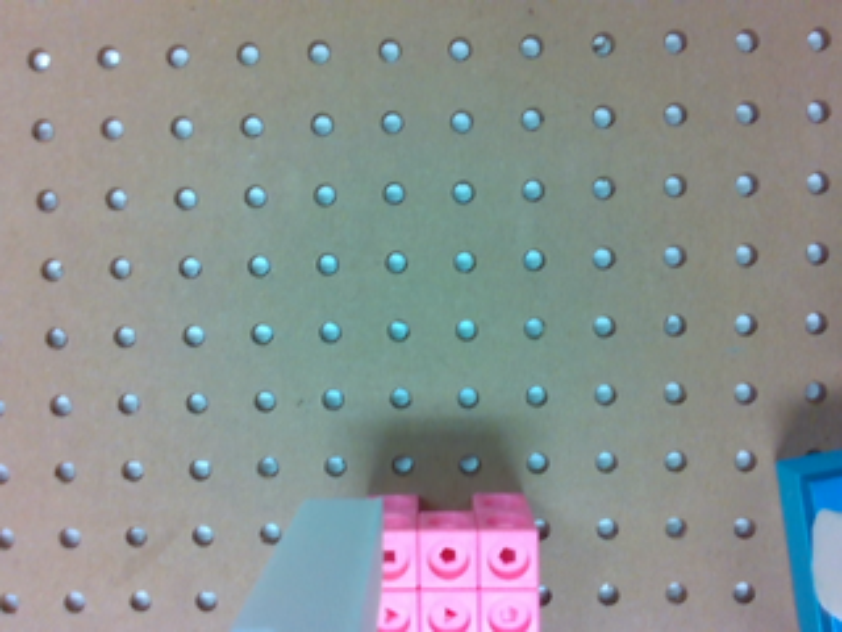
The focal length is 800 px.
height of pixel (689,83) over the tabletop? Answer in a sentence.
Its height is 0.0 cm.
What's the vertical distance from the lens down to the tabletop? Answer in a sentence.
The camera is at 29.6 cm.
